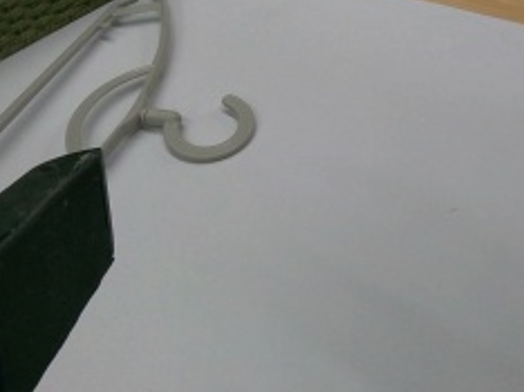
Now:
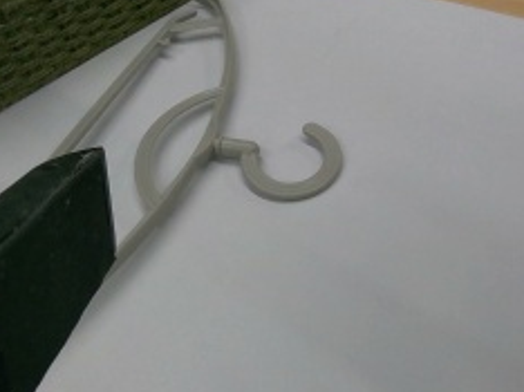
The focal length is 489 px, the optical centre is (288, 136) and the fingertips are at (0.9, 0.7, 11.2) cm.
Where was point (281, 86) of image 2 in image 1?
[209, 64]
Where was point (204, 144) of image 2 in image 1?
[131, 114]
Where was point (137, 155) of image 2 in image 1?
[69, 126]
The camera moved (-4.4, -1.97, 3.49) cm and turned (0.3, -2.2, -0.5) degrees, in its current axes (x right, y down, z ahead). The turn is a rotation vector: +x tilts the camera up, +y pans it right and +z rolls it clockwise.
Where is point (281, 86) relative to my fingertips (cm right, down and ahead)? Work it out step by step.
Same point in image 1: (209, 64)
Lens distortion: small
With the camera's turn undone = (209, 64) rotated by (-0.3, 2.2, 0.5) degrees = (229, 66)
Disparity in x = 229 − 281 = -52 px
Pixels from centre = 229 − 288 = -59 px
Depth = (focal length × move right − pixels from centre × move ahead) / disparity = (489 × (-4.4) − (-59) × 3.49) / (-52) = (-2151.6 − (-205.91)) / (-52) = -1945.69 / (-52) = 37.4 cm
Right of the camera = (x − centre x) × depth / focal length = (281 − 288) × 37.4 / 489 = -0.5 cm
Down from the camera = (y − centre y) × depth / focal length = (86 − 136) × 37.4 / 489 = -3.8 cm
From the fingertips = (right, down, depth) − fingertips = (-0.5, -3.8, 37.4) − (0.9, 0.7, 11.2) = (-1.4, -4.5, 26.2) cm
If I closed now, would that point be between the fingertips? no
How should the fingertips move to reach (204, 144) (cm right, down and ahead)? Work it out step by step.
Same point in image 1: (131, 114)
Lens distortion: small
With the camera's turn undone = (131, 114) rotated by (-0.3, 2.2, 0.5) degrees = (152, 116)
Disparity in x = 152 − 204 = -52 px
Pixels from centre = 152 − 288 = -136 px
Depth = (focal length × move right − pixels from centre × move ahead) / disparity = (489 × (-4.4) − (-136) × 3.49) / (-52) = (-2151.6 − (-474.64)) / (-52) = -1676.96 / (-52) = 32.2 cm
Right of the camera = (x − centre x) × depth / focal length = (204 − 288) × 32.2 / 489 = -5.5 cm
Down from the camera = (y − centre y) × depth / focal length = (144 − 136) × 32.2 / 489 = 0.5 cm
From the fingertips = (right, down, depth) − fingertips = (-5.5, 0.5, 32.2) − (0.9, 0.7, 11.2) = (-6.4, -0.2, 21.0) cm
If I closed now, would that point be between the fingertips? no
